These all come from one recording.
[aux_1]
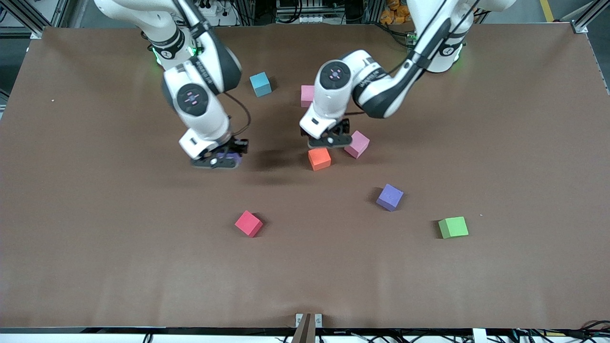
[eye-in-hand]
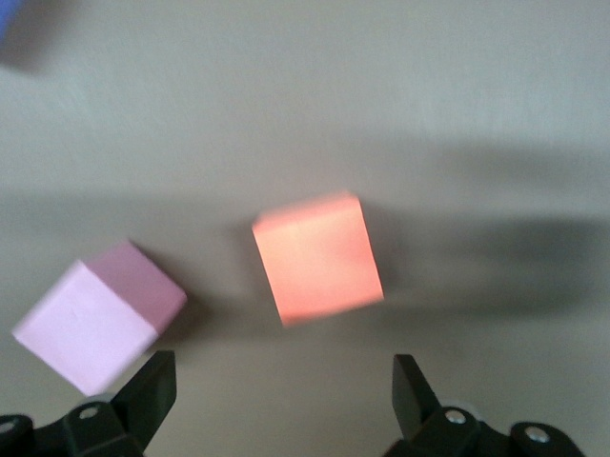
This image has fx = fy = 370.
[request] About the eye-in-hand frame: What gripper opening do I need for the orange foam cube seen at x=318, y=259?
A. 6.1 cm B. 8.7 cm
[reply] A
